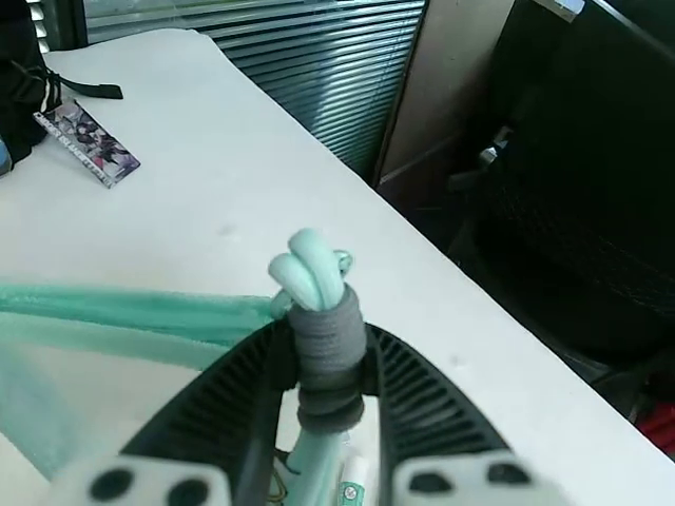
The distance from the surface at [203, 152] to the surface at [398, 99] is 638 mm.
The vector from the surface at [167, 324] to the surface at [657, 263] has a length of 739 mm.
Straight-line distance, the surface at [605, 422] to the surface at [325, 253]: 499 mm.
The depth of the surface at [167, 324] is 156 mm.
